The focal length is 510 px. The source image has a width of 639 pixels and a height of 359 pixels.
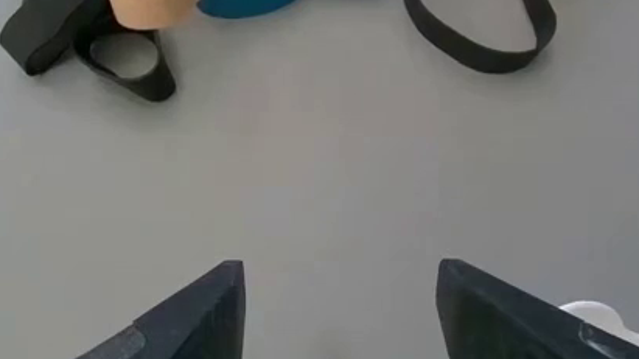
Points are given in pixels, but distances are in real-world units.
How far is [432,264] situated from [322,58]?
4.15 inches

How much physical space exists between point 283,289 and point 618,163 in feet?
0.48

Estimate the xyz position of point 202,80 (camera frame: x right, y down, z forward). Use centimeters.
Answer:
(-5.3, -4.5, 22.6)

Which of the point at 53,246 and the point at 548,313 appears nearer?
the point at 548,313

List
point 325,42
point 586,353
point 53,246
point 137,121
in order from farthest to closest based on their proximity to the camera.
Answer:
point 325,42
point 137,121
point 53,246
point 586,353

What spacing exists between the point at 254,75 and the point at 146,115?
1.99 inches

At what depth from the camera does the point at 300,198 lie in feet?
0.66

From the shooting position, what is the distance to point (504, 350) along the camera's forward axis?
0.256 feet

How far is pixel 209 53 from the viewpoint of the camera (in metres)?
0.23

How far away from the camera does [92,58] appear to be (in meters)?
0.23

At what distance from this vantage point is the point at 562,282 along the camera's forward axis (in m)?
0.19

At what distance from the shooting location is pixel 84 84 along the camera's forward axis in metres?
0.22

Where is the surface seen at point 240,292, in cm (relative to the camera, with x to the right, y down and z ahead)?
(-1.5, 2.2, 9.5)

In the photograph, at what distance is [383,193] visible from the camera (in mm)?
203

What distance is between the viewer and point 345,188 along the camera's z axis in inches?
8.00

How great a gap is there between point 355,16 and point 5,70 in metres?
0.17

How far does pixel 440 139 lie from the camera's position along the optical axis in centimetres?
21.5

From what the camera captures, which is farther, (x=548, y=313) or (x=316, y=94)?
(x=316, y=94)

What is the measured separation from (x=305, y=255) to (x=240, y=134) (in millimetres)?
60

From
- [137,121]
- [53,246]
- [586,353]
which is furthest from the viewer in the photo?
[137,121]

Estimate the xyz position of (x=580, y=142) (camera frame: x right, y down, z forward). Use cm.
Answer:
(10.8, -1.5, 21.5)

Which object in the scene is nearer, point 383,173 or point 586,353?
point 586,353

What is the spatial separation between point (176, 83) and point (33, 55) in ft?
0.21
